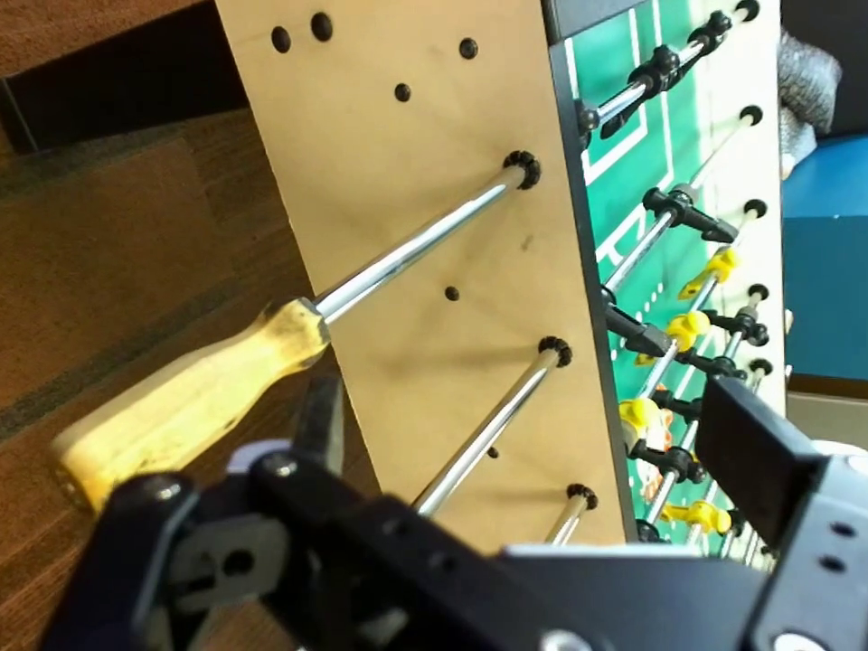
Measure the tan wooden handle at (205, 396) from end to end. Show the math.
Physical size ≈ 12.4 cm
Endpoints: (64, 484), (323, 324)
Apparent size = sqrt((323 - 64)^2 + (484 - 324)^2) = 304 px
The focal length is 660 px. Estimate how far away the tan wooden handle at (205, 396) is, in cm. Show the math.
Depth = focal length * physical size / apparent size = 660 * 12.4 / 304 = 26.9 cm
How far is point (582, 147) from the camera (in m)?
0.520
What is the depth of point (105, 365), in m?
1.162
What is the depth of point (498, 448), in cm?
63.9
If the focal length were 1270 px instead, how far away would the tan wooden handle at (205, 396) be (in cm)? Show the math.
Depth = focal length * physical size / apparent size = 1270 * 12.4 / 304 = 51.8 cm
